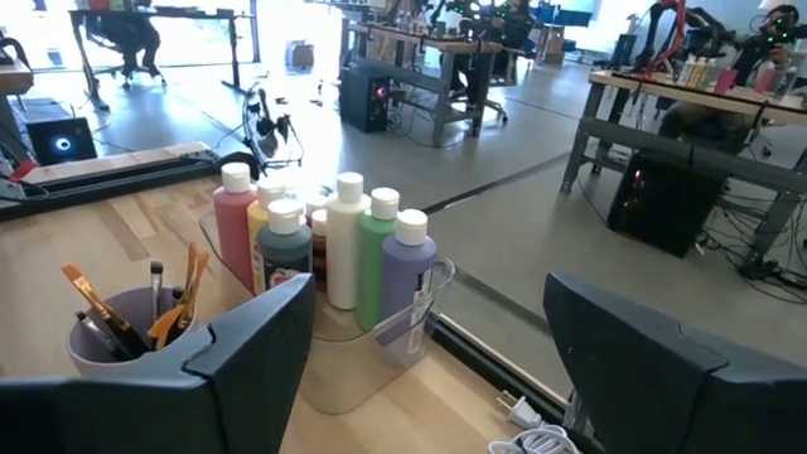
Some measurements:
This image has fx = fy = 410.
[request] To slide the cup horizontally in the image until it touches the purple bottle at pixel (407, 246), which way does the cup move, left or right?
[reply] right
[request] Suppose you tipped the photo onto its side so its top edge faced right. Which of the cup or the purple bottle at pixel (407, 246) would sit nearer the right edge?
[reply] the purple bottle
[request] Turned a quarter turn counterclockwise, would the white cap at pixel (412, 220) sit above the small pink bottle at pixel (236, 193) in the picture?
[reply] yes
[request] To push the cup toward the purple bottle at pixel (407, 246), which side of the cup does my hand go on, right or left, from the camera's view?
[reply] left
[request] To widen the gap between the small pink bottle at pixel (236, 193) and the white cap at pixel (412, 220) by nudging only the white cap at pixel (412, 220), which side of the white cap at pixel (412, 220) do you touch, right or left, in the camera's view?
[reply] left
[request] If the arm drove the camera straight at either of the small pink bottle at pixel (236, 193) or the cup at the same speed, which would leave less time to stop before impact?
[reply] the cup
